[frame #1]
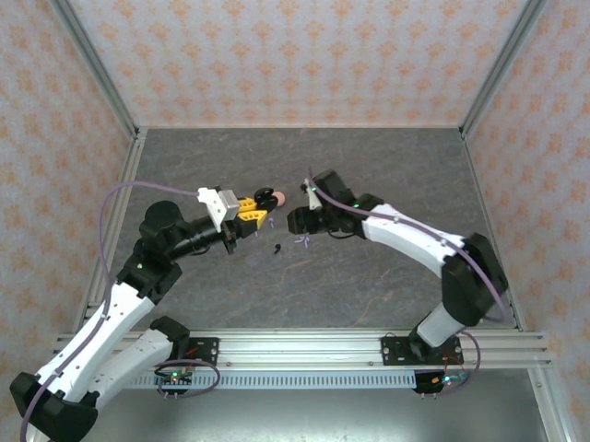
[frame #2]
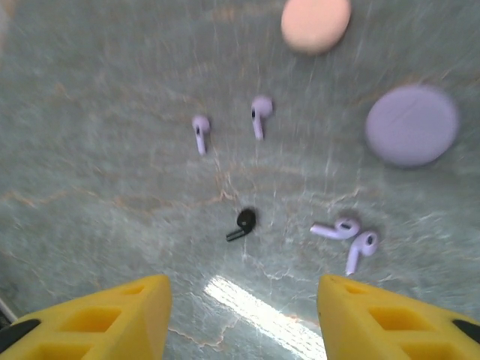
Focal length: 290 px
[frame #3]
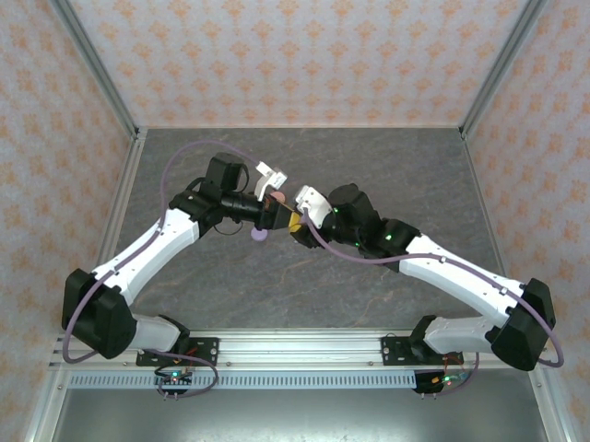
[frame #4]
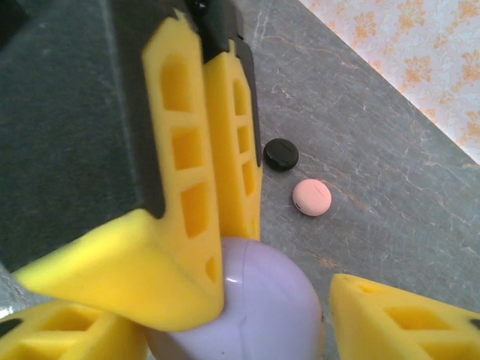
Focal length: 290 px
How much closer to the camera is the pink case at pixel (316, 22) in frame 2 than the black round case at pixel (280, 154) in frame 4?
19.0 cm
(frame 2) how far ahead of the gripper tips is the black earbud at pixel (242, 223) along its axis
12.0 cm
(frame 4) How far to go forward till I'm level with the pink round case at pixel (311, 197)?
25.0 cm
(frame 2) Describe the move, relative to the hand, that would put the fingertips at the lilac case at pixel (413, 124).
10.0 cm right, 2.6 cm up, 9.9 cm forward
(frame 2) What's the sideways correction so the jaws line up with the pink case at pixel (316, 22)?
5.1 cm right
